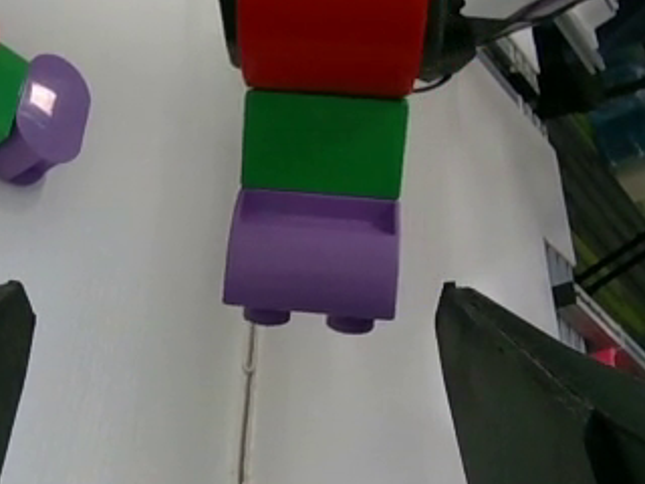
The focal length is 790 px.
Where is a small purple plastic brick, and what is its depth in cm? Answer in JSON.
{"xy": [45, 138], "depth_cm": 37.8}
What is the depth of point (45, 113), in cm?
38.4
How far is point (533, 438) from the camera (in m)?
0.099
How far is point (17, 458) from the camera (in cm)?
34.2
